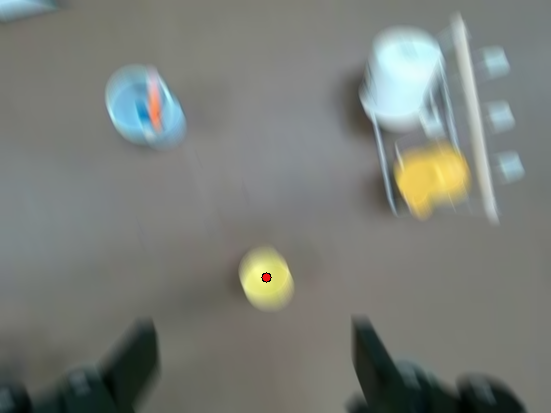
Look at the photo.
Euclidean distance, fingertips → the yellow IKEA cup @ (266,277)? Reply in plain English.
43.5 cm from the fingertips.
